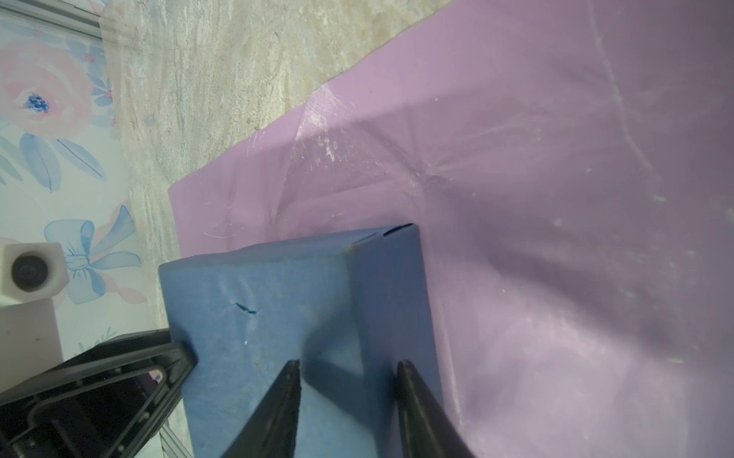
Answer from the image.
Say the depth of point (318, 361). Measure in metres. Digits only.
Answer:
0.089
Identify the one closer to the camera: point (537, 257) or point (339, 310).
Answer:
point (339, 310)
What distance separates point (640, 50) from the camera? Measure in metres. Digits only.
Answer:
0.086
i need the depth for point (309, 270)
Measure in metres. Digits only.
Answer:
0.087
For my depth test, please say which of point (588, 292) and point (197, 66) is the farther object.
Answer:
point (197, 66)
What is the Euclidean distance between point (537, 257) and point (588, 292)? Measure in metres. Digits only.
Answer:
0.021
